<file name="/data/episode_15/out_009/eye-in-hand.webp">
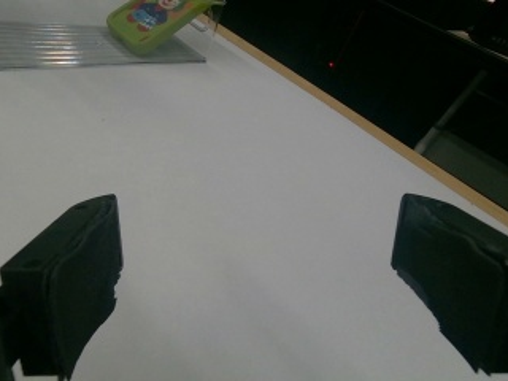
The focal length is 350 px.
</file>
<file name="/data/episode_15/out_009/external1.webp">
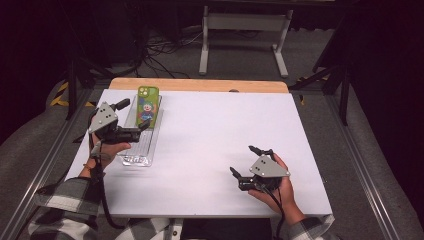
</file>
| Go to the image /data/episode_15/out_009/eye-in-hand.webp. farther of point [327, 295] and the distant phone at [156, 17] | The distant phone at [156, 17] |
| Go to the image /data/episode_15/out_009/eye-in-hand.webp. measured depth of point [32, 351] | 0.062 m |
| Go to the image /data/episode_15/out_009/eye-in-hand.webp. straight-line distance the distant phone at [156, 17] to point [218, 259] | 0.304 m |
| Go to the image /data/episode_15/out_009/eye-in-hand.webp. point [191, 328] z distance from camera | 0.171 m |
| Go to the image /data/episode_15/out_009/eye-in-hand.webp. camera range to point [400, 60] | 1.581 m |
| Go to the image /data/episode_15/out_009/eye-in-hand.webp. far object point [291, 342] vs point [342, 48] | Point [342, 48] |
